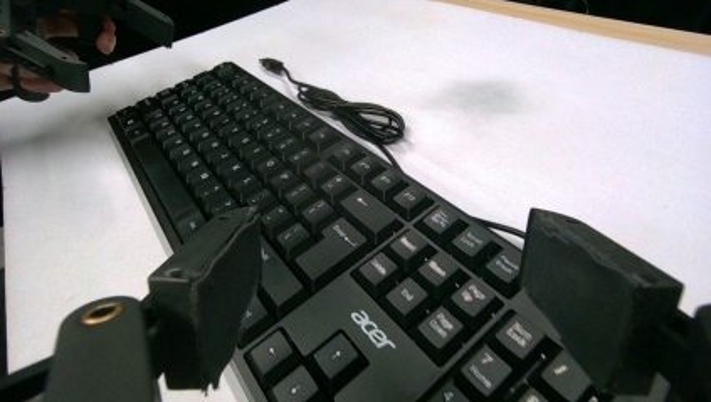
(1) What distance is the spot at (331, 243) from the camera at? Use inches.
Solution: approximately 7.2 in
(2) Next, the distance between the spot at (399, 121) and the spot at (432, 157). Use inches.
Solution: approximately 1.6 in
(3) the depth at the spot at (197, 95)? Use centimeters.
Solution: approximately 32.4 cm
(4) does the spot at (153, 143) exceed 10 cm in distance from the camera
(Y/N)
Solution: Y
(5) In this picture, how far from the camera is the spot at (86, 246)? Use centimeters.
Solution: approximately 23.6 cm
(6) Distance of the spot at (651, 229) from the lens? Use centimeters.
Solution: approximately 18.2 cm
